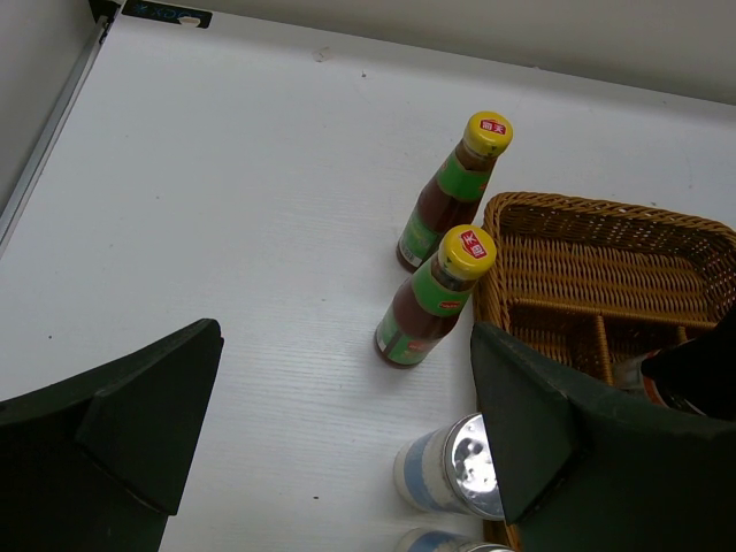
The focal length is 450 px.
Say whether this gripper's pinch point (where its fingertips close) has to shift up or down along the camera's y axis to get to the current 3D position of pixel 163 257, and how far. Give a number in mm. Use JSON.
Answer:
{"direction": "up", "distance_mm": 40}

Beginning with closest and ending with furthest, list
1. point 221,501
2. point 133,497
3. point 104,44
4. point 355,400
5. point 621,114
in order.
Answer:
point 133,497
point 221,501
point 355,400
point 104,44
point 621,114

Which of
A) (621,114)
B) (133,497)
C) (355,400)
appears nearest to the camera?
(133,497)

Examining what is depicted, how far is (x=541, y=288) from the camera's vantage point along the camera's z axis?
0.479 m

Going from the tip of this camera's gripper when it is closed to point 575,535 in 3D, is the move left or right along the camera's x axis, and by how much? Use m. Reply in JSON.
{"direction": "right", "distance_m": 0.043}

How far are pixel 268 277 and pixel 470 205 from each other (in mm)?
205

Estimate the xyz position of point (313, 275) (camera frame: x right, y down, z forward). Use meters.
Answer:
(-0.046, -0.005, 0.455)

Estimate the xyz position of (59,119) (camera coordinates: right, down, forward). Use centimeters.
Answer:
(-34.8, -18.7, 51.8)

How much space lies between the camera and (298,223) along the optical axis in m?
0.478

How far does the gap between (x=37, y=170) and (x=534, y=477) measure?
21.82 inches

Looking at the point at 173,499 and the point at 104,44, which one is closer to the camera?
the point at 173,499

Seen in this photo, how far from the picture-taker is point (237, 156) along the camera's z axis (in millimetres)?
504

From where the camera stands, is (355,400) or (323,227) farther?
(323,227)

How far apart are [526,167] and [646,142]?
20.0 centimetres

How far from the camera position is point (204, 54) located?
1.848 ft

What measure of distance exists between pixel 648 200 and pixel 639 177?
3.6cm

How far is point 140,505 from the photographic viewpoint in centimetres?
9.9

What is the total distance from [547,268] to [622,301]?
8.9cm

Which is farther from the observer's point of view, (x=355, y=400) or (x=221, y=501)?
(x=355, y=400)

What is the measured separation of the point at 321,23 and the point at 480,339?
0.613 m

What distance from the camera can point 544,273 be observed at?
0.486 metres

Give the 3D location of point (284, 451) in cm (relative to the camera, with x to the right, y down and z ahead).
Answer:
(-6.3, 14.4, 38.0)

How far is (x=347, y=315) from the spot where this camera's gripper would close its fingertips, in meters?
0.293

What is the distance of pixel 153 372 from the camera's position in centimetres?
10.4

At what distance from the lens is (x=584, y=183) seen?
22.18 inches

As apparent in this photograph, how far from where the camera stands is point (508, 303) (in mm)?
409

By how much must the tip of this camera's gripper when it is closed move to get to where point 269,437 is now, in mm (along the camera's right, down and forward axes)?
(-71, 117, 234)
